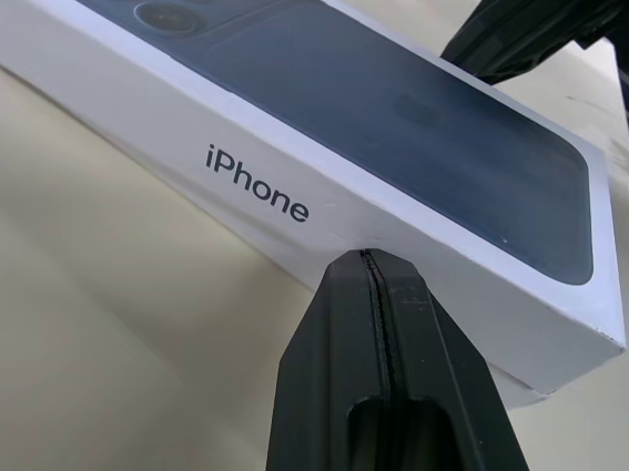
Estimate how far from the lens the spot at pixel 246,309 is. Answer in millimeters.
110
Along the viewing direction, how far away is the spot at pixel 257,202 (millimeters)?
107
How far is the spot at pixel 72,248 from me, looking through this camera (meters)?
0.102
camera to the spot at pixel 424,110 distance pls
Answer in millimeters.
127
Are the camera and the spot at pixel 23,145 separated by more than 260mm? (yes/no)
no
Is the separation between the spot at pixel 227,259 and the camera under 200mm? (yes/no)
yes
